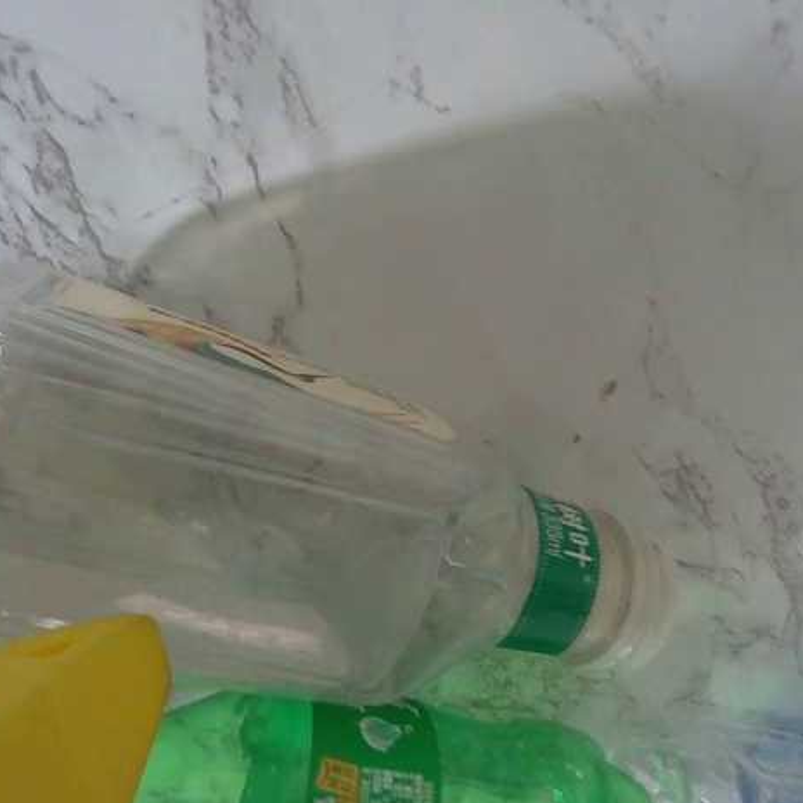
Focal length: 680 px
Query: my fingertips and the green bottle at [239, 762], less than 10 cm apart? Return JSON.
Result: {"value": true}
